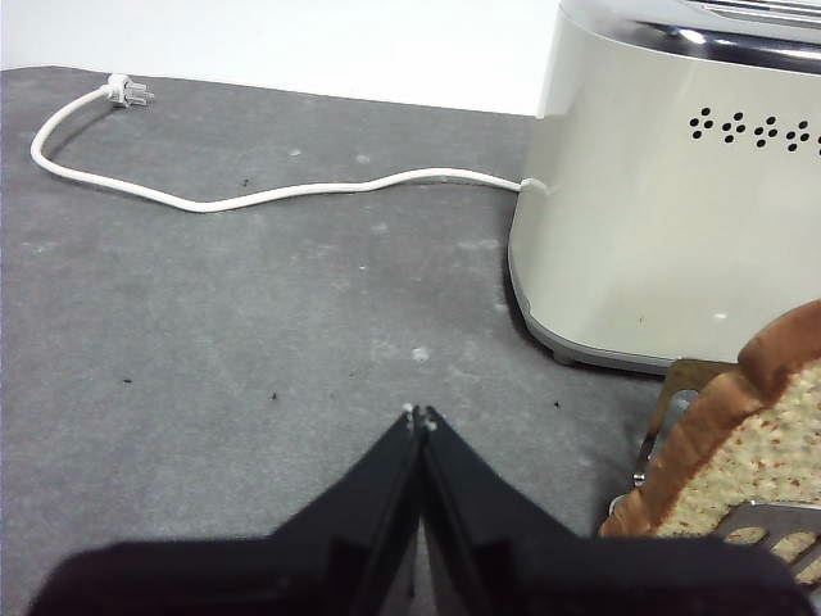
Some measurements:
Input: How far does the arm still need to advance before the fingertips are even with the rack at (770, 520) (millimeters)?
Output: 43
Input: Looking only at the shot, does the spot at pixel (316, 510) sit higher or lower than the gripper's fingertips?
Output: Lower.
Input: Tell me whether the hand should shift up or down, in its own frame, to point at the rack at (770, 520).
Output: down
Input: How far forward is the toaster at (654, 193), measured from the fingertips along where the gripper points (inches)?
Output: 5.7
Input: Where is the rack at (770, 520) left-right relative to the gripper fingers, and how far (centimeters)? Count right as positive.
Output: 11.7
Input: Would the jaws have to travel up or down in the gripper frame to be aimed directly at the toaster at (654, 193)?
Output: up
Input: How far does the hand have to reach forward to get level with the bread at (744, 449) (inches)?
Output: 1.3
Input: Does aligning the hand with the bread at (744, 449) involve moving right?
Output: Yes.
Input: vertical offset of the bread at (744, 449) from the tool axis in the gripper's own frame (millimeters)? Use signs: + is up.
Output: -28
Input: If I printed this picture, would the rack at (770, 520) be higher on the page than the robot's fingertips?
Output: No.
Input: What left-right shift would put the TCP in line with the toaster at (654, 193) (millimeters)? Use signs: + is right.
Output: 103
